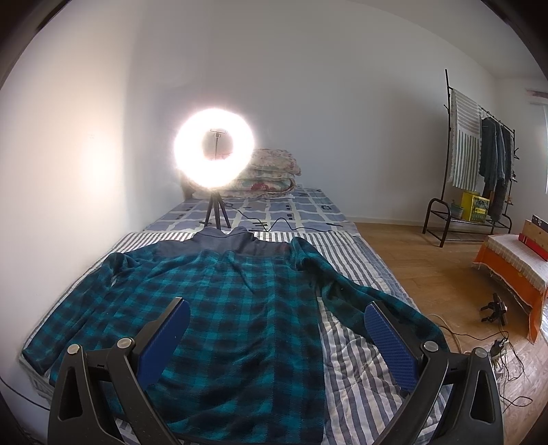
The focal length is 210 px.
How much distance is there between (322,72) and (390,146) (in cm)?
90.8

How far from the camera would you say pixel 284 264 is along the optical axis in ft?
1.856

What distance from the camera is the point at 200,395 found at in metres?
0.215

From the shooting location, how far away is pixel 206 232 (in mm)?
783

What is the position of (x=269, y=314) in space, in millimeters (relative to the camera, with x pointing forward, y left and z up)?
(374, 6, -145)

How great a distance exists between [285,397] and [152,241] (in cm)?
71.6

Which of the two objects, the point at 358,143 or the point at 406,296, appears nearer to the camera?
the point at 406,296

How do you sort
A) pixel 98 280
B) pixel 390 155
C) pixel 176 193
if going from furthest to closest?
1. pixel 390 155
2. pixel 176 193
3. pixel 98 280

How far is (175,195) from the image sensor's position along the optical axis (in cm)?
115.6

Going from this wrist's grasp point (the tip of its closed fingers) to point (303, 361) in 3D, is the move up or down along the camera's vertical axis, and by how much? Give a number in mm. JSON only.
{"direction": "down", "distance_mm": 154}

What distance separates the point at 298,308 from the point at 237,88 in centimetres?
176.5

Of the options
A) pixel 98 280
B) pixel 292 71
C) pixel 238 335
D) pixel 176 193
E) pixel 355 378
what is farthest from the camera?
pixel 292 71

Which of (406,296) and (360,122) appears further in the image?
(360,122)

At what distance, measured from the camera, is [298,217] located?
3.382 feet

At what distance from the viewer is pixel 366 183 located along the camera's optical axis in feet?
5.780

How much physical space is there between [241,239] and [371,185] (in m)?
1.530

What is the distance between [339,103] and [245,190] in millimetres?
1132

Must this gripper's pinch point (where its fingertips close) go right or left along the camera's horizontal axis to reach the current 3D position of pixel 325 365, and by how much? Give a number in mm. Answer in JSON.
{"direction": "right", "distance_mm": 83}

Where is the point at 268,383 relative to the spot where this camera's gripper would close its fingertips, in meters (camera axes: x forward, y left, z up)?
(0.100, 0.007, -0.157)

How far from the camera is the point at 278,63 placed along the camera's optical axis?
4.409ft

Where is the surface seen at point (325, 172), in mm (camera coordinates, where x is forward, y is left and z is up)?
(1737, -456, 559)

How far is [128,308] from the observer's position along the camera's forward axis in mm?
356

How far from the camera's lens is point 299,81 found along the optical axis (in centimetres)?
141.1

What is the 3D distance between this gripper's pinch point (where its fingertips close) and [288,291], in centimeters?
33.6

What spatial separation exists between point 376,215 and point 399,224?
1.006 feet

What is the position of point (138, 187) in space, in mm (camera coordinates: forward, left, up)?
(793, 602, 220)

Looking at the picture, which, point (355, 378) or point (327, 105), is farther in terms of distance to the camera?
point (327, 105)
